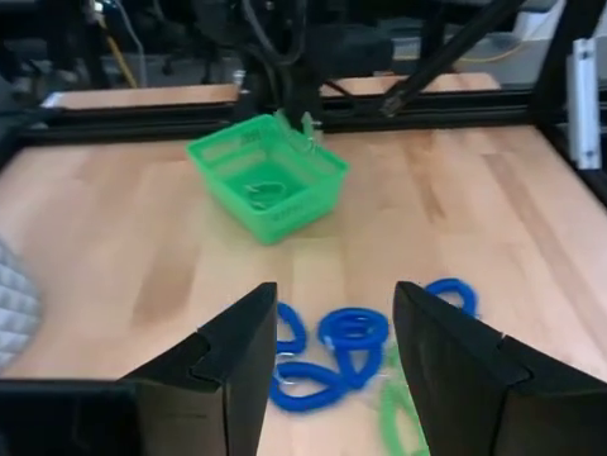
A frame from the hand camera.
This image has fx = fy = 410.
Relative to the camera, the point at [352, 47] sits at a depth of 31.2 cm.
From the lens, the point at [316, 226] is about 42.7 cm away.
The point at [474, 416] sits 6.8 cm from the camera.
The range from the camera to the point at [277, 139] is 49.5 cm.
Seen from the camera, the point at [261, 85] lies at a depth of 53.3 cm.
